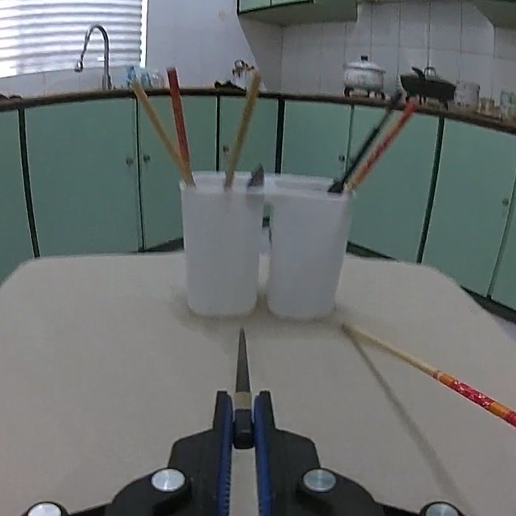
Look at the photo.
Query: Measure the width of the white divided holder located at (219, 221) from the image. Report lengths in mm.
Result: 65 mm
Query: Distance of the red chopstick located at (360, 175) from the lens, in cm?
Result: 30.5 cm
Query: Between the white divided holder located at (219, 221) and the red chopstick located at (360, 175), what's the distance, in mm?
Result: 123 mm
